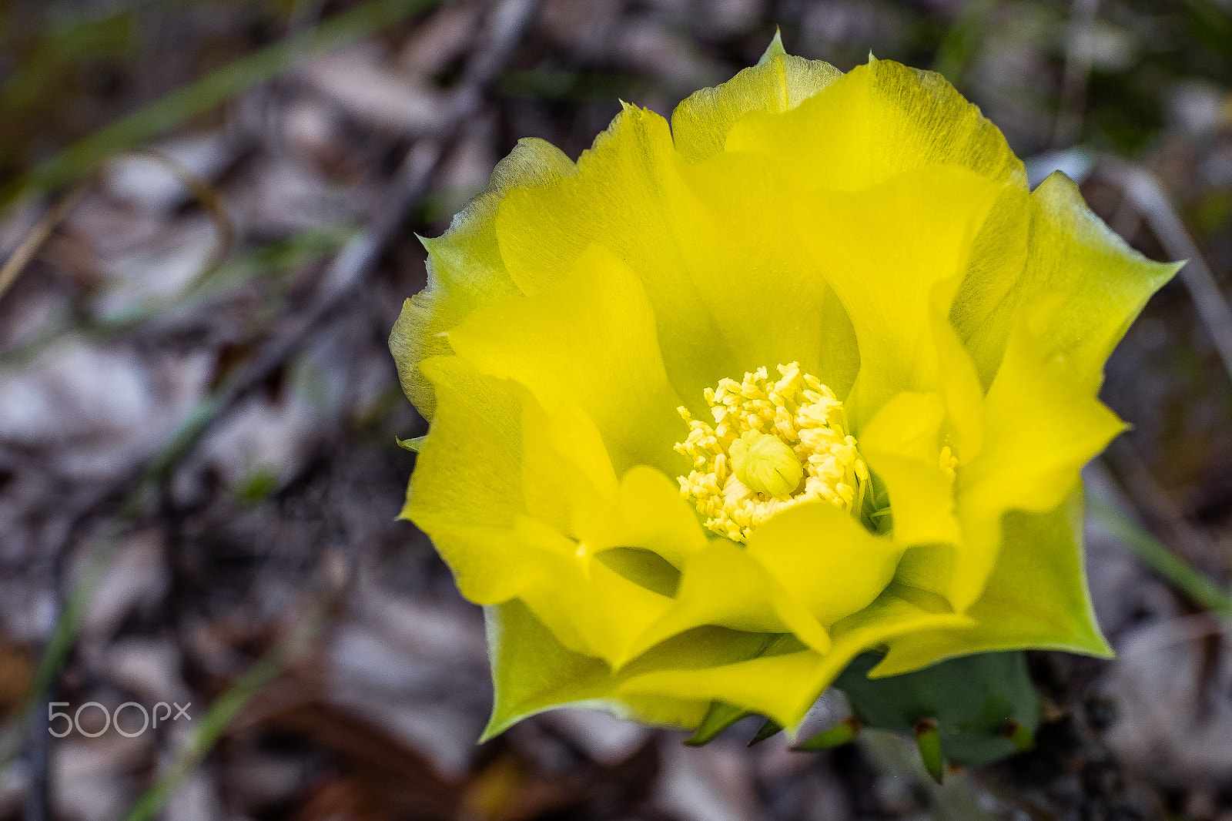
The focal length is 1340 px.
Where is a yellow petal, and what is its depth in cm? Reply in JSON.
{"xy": [795, 666], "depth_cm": 11.8}
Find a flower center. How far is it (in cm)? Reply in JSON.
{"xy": [770, 451], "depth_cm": 14.4}
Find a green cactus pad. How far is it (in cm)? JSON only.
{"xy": [952, 702], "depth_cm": 13.4}
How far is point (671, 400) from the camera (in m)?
0.156
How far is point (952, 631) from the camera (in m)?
0.116
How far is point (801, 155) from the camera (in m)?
0.129
